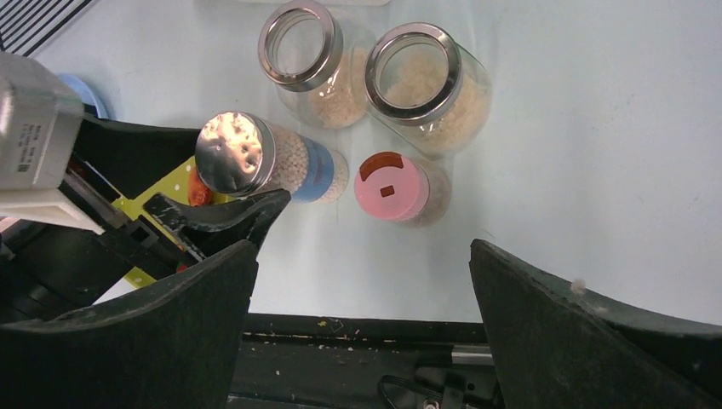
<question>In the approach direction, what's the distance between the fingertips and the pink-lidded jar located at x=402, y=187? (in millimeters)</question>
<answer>84 millimeters or so.</answer>
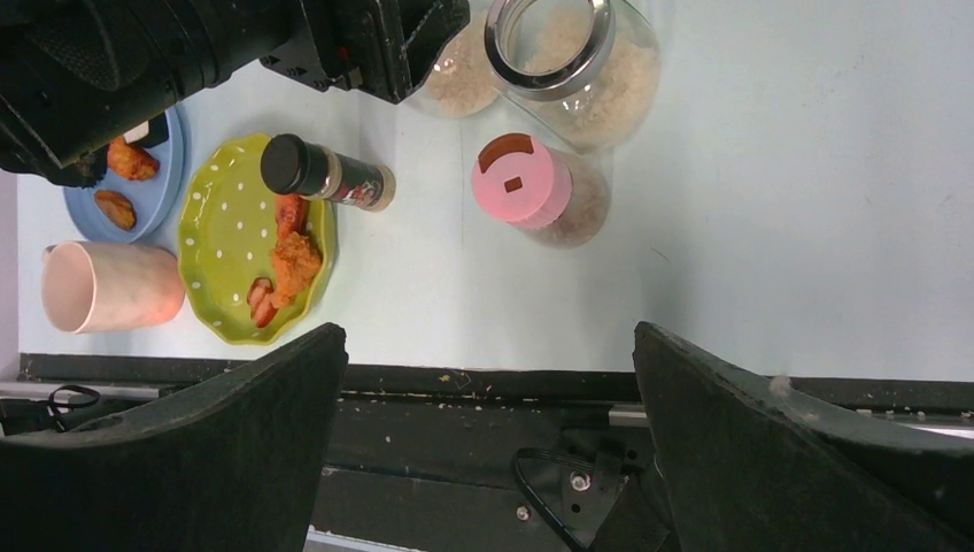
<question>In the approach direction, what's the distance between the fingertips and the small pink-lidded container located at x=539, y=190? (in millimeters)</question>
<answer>114 millimeters or so.</answer>
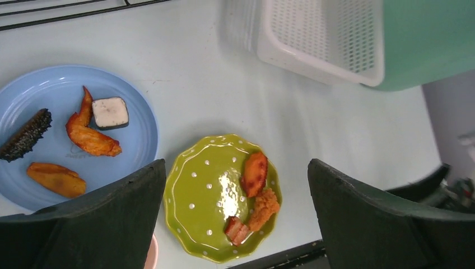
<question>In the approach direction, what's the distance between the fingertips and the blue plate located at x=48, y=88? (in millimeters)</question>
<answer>172 millimeters or so.</answer>
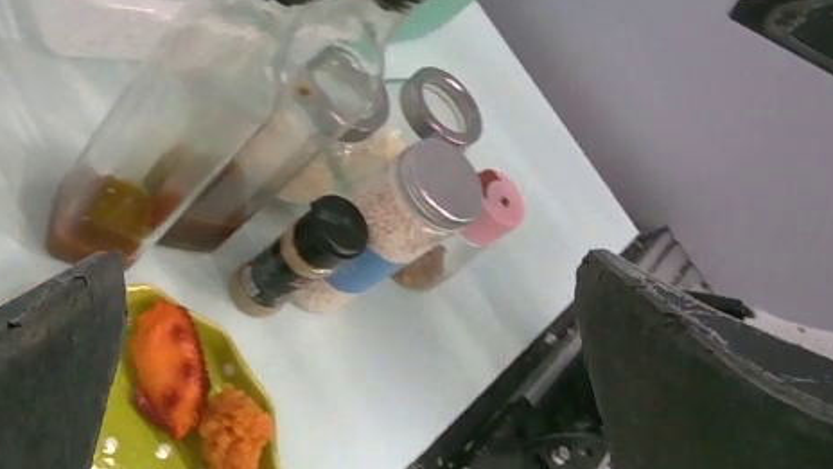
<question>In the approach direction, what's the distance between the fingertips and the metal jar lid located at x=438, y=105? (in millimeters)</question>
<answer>329 millimeters or so.</answer>
